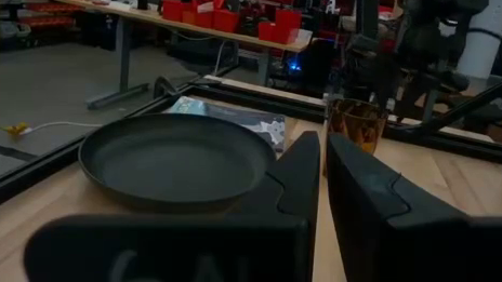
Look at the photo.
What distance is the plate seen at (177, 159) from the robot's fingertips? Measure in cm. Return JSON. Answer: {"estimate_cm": 43.8}
